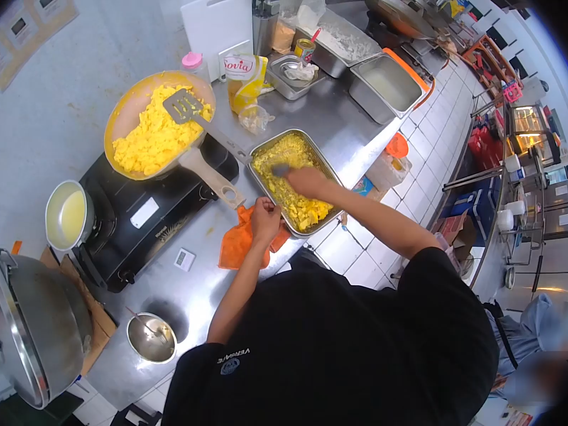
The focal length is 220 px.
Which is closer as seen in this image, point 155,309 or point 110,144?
point 110,144

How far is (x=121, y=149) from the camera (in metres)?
0.431

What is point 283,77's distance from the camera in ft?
2.121

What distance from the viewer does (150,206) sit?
1.660 feet

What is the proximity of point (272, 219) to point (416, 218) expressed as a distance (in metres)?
1.757

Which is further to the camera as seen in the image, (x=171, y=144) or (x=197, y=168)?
(x=171, y=144)

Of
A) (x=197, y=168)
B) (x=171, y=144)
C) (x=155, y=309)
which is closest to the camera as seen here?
(x=197, y=168)

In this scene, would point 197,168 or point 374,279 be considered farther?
point 374,279

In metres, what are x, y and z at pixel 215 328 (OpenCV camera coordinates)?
(-0.140, 0.242, 0.392)

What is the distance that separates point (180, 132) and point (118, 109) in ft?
0.704

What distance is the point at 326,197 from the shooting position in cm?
46.9

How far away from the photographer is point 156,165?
1.478 ft

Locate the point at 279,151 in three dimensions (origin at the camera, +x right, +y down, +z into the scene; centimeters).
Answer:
(-1.3, -19.5, 67.0)

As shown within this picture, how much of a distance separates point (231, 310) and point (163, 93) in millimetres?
571

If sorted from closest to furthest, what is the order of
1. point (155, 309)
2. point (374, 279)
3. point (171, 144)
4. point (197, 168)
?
1. point (197, 168)
2. point (171, 144)
3. point (155, 309)
4. point (374, 279)

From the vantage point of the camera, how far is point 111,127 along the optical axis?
0.407 meters

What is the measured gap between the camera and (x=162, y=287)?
57.0 centimetres

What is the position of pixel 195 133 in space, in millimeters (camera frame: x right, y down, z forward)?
(-211, -193, 469)

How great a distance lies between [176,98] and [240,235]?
429mm

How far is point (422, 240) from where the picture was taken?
0.339 m

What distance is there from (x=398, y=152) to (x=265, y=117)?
1.147 metres

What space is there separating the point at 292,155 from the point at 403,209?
1473 millimetres

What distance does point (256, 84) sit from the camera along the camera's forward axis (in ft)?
1.772
